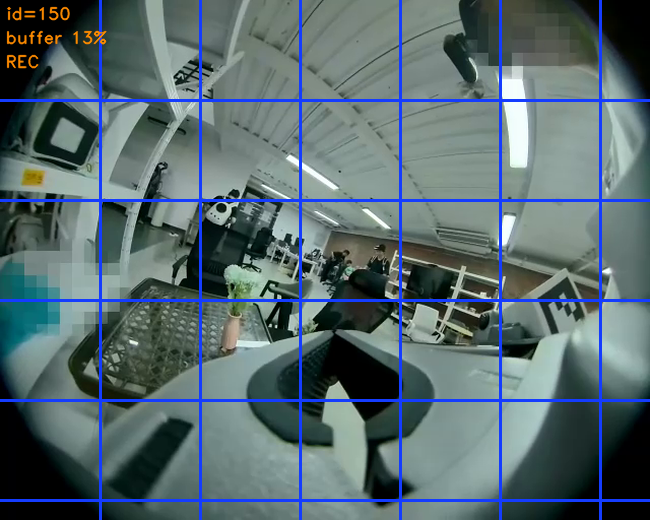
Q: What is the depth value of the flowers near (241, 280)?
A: Approx. 0.43 m
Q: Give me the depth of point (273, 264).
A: Approx. 5.13 m
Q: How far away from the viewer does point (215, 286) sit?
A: Approx. 1.21 m
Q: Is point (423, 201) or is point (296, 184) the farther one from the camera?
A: Point (296, 184)
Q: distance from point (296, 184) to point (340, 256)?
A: Approx. 2.79 m
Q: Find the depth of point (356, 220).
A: Approx. 5.29 m
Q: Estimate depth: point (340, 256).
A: Approx. 4.75 m
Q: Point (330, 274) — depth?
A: Approx. 4.82 m
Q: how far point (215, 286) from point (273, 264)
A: Approx. 4.02 m
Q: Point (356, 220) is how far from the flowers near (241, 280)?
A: Approx. 5.20 m
